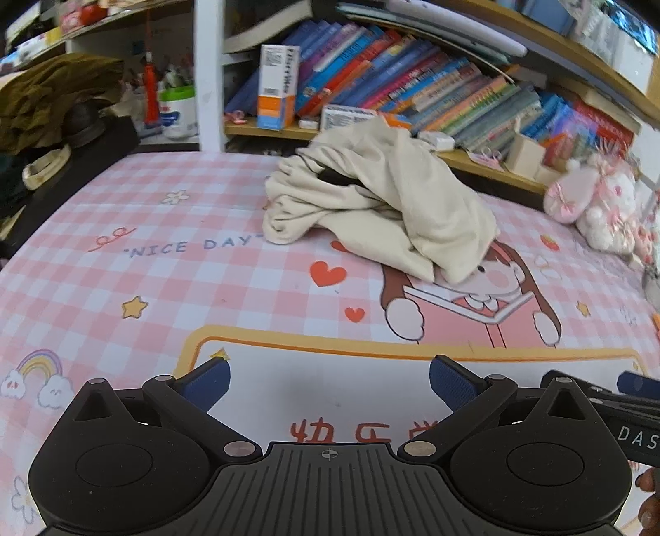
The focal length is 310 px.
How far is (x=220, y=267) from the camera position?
268 millimetres

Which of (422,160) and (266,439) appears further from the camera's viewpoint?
(422,160)

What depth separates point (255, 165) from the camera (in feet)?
1.41

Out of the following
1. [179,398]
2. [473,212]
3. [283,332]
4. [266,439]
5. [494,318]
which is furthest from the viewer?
[473,212]

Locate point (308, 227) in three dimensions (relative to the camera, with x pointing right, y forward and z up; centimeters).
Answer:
(-2.2, 29.9, 5.6)

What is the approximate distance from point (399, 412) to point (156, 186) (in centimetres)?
40.9

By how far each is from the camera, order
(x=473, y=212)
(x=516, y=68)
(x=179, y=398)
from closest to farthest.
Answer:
(x=179, y=398) → (x=473, y=212) → (x=516, y=68)

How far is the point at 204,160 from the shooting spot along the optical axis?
438 millimetres

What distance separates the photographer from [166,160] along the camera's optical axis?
437 millimetres

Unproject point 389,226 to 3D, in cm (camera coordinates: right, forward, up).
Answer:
(5.6, 28.8, 5.5)

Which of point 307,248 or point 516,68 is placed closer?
point 307,248

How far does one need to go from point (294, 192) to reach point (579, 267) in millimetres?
416

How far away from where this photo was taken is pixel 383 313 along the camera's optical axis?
250mm

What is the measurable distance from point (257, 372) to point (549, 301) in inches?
12.37

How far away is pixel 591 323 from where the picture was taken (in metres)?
0.27

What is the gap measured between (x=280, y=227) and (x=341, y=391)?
170mm

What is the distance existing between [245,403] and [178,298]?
11.1cm

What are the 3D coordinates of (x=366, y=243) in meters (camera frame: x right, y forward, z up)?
(0.033, 0.279, 0.037)

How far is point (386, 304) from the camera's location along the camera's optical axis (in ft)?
0.85

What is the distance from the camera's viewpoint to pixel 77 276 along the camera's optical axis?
0.24 meters

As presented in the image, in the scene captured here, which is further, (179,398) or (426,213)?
(426,213)

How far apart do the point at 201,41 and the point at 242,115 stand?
0.16 metres

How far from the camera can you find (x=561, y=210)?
42.3cm
